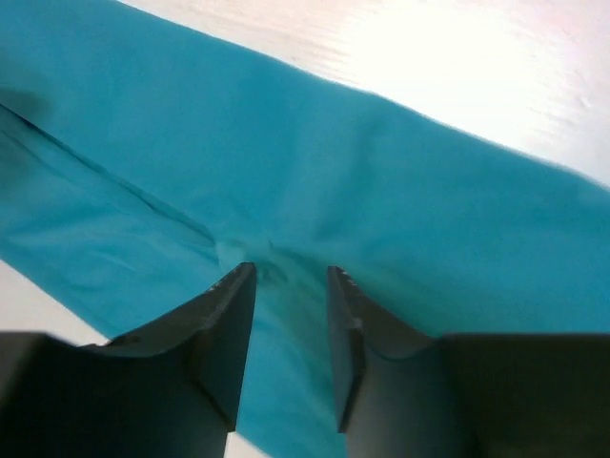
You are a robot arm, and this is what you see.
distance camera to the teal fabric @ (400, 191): 194 mm
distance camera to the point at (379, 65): 200 mm
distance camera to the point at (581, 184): 167 mm
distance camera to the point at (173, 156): 242 mm
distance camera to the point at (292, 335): 222 mm
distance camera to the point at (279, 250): 212 mm
